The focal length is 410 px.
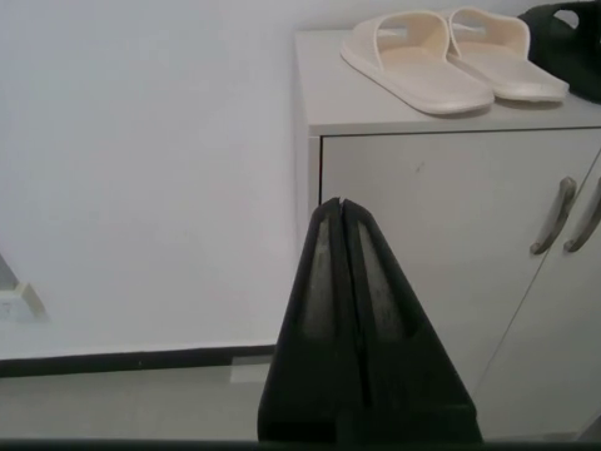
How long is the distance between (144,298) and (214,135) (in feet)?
1.102

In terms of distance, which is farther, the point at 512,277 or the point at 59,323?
the point at 59,323

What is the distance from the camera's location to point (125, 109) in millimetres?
505

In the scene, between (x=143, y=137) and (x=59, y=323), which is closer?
(x=143, y=137)

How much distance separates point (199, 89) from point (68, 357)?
0.598 m

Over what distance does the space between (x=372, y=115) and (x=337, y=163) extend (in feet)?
0.130

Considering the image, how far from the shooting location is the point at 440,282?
37.7 cm

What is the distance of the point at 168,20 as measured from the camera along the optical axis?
451 millimetres

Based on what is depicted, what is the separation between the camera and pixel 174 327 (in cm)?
75.6

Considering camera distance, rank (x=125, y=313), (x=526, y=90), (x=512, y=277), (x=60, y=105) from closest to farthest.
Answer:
(x=526, y=90), (x=512, y=277), (x=60, y=105), (x=125, y=313)

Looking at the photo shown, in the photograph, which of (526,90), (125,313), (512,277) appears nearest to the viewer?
(526,90)

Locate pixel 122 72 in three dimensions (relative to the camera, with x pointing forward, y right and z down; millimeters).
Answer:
(480, -209, -180)

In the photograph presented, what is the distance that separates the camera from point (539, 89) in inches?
10.98

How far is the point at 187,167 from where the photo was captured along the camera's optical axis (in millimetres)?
556

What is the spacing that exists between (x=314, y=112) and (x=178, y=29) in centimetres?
27.0

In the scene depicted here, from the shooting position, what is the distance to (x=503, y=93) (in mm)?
285

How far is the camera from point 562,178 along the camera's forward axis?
31.5cm

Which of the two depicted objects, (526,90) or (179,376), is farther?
(179,376)

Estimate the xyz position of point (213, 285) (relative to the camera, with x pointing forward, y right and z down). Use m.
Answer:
(0.693, -0.149, 0.101)

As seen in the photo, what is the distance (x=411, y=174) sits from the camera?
297mm

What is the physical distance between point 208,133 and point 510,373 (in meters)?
0.490

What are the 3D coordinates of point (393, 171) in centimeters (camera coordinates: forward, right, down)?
(29.4, 6.7, -3.9)

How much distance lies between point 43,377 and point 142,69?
66.9 cm
